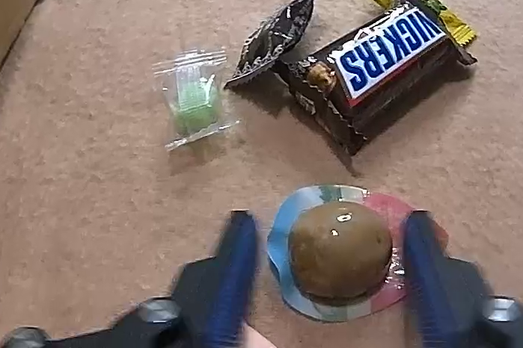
To grasp the round chocolate at (340,248), what opening width is needed? Use inches.
Looks like 1.0 inches.

